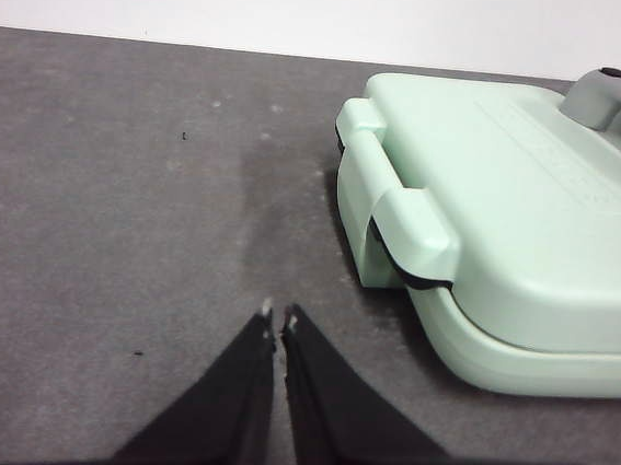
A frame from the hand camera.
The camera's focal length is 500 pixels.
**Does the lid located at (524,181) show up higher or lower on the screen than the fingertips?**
higher

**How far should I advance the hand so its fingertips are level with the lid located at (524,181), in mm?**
148 mm

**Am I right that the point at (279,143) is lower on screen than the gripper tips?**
no

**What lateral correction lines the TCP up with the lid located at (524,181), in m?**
right 0.129 m

